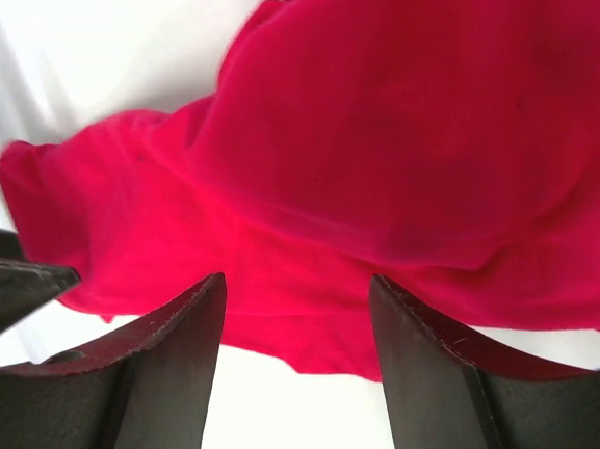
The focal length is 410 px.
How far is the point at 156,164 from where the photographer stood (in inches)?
8.66

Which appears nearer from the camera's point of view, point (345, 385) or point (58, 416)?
point (58, 416)

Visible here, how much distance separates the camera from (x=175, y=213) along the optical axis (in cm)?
22.7

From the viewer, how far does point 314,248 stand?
0.195m

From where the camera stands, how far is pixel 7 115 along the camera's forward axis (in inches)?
13.00

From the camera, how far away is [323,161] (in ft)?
0.458

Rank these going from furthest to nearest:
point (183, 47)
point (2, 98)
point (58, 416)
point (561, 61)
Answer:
point (2, 98) → point (183, 47) → point (561, 61) → point (58, 416)

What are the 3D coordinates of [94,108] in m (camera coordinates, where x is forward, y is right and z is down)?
(0.269, -0.136, -0.077)

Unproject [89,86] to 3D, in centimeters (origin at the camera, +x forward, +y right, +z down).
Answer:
(26.4, -13.6, -8.9)

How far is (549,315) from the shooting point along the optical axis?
0.141 m

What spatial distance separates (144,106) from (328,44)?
15.8cm

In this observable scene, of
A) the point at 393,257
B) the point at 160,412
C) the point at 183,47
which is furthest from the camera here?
the point at 183,47

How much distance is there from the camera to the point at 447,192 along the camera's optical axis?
137 mm

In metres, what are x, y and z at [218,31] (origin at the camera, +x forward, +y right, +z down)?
(0.199, -0.039, -0.094)

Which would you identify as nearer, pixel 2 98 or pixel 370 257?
pixel 370 257

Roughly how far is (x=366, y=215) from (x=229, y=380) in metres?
0.211

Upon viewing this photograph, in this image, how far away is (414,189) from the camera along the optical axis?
0.454 feet

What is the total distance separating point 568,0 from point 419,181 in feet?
0.212

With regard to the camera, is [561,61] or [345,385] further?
[345,385]

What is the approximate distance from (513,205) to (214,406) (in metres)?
0.282

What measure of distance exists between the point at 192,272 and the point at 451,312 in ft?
0.492

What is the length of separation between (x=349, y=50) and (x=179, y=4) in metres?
0.126

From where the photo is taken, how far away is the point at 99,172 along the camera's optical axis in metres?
0.259
